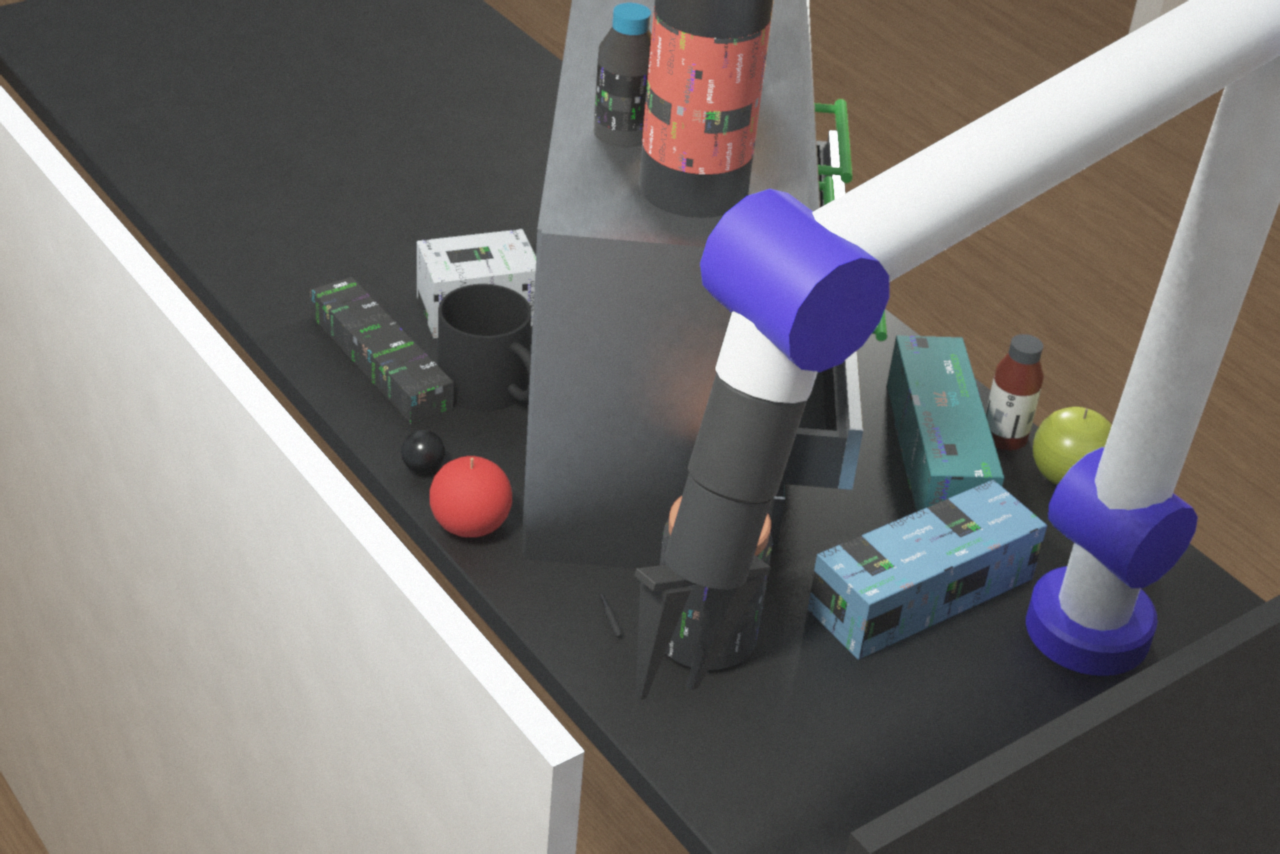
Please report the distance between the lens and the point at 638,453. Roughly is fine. 1.6 m
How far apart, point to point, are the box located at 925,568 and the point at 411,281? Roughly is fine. 0.7 m
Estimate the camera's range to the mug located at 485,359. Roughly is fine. 1.8 m
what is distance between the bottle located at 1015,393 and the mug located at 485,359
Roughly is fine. 0.5 m
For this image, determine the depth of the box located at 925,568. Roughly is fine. 1.6 m
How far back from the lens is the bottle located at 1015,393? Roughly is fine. 1.8 m
